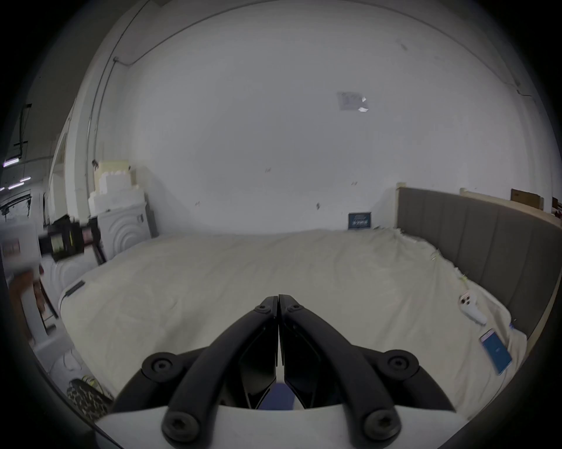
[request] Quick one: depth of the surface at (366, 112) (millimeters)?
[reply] Its depth is about 933 mm.
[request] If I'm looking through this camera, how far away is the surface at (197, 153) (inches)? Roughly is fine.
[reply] That's 47 in.
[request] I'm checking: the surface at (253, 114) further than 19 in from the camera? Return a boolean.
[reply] True
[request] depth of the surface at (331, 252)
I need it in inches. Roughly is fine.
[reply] 30 in.
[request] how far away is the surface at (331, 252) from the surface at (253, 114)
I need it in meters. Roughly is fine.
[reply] 1.10 m
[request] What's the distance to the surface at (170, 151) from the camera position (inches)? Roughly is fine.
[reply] It's 48 in away.
